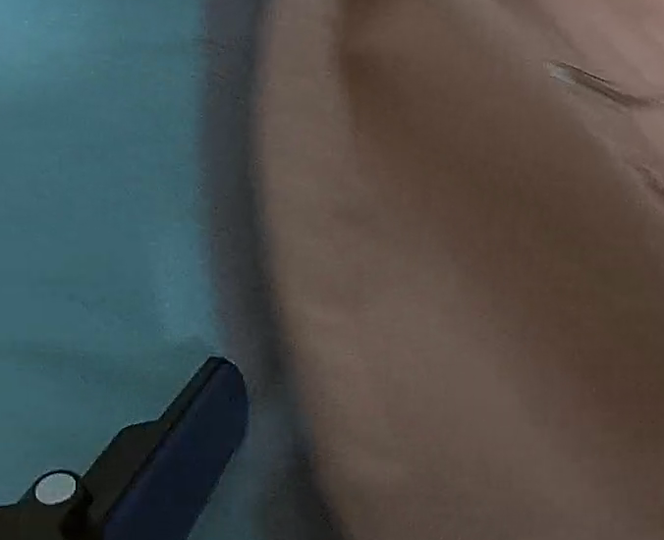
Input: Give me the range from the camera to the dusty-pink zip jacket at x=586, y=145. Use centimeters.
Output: 13.5 centimeters
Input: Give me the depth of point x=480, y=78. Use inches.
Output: 5.8 inches
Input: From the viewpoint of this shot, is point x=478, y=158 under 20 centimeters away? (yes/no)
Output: Yes
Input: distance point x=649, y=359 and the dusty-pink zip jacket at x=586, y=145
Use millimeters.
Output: 55 millimeters
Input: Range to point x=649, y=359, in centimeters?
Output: 12.0 centimeters
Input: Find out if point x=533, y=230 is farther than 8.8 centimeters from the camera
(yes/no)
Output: Yes
